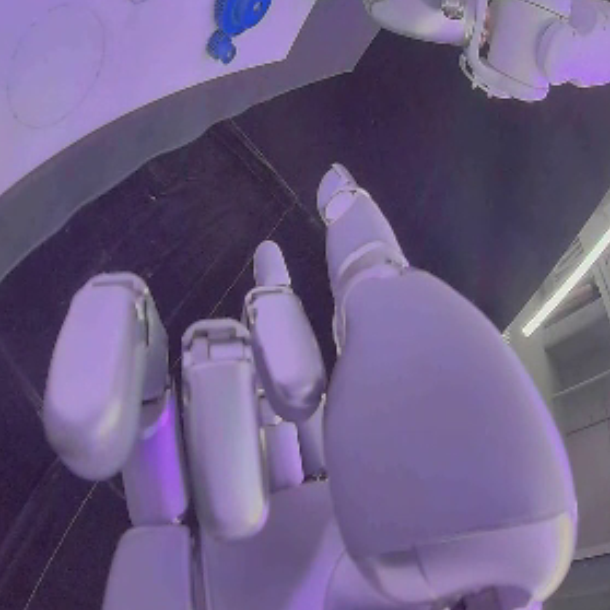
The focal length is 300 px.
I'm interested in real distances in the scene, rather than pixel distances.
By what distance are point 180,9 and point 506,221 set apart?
3.144 ft

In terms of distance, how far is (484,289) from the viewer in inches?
36.63

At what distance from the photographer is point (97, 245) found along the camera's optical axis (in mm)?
658

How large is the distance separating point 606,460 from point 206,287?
276.9 cm

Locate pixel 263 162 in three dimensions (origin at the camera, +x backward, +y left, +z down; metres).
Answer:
(-0.931, 0.143, -0.370)

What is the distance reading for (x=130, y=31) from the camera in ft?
0.48

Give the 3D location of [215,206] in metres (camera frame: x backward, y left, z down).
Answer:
(-0.837, 0.266, -0.227)

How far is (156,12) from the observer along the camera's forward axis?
0.15m

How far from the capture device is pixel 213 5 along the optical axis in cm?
18.7

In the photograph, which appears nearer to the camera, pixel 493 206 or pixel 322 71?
pixel 322 71

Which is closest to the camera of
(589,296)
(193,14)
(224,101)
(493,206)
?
(193,14)

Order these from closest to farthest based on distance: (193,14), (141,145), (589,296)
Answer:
(193,14)
(141,145)
(589,296)

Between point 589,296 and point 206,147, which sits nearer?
point 206,147

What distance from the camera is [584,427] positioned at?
164.3cm

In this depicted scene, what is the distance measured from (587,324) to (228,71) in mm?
3138

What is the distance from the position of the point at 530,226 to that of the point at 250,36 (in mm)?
935

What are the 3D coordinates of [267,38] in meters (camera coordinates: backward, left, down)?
(-0.286, 0.050, -0.241)

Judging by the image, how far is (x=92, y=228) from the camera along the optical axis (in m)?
0.66

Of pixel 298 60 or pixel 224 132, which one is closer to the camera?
pixel 298 60

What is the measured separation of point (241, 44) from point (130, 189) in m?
0.62

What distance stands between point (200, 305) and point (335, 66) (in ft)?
1.81

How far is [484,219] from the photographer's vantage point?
0.81 meters

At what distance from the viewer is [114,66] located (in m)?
0.16
